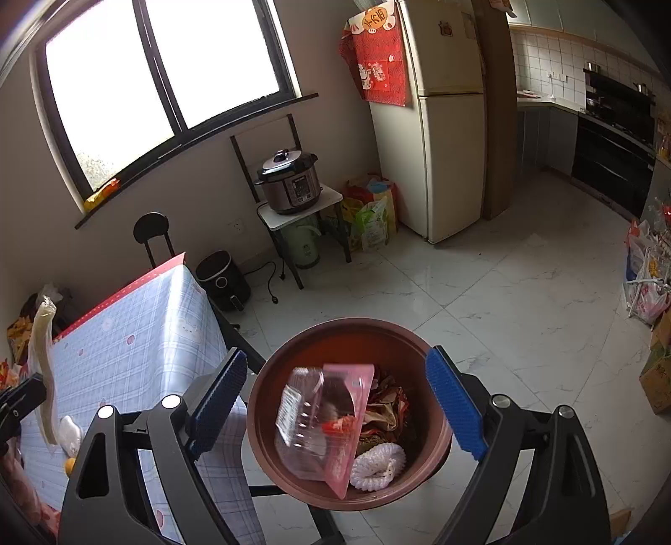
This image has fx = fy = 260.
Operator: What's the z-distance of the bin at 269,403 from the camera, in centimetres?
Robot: Around 32.5 cm
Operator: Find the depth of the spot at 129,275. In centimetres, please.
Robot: Around 123.4 cm
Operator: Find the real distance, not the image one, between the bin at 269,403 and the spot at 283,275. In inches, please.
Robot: Around 50.7 in
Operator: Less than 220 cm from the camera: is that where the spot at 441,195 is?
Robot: Yes
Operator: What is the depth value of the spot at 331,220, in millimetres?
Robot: Around 1554 mm
